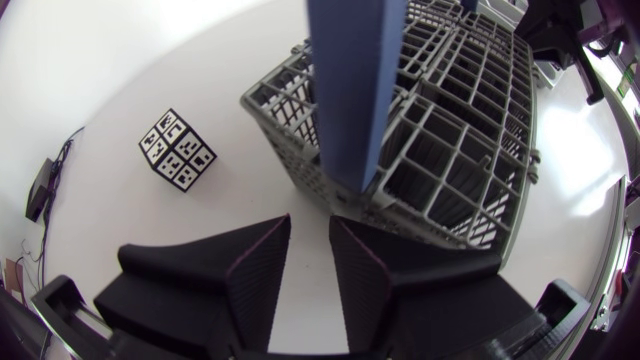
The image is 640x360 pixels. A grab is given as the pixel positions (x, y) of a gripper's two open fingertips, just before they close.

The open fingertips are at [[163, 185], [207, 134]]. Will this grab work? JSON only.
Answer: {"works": true}

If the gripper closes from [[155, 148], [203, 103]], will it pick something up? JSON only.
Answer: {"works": false, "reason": "finger_hits_object"}

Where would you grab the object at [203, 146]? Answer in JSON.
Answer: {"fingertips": [[159, 181], [197, 124]]}

